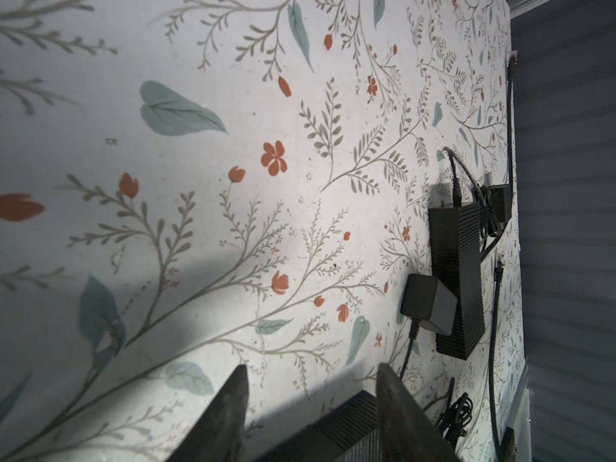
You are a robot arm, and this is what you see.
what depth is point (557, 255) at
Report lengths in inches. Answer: 21.3 in
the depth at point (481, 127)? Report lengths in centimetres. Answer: 37.2 cm
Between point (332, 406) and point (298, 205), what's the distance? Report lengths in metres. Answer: 0.120 m
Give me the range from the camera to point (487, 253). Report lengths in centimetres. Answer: 35.5 cm
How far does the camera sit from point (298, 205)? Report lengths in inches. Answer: 5.7 in
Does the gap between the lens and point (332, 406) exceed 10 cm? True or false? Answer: True
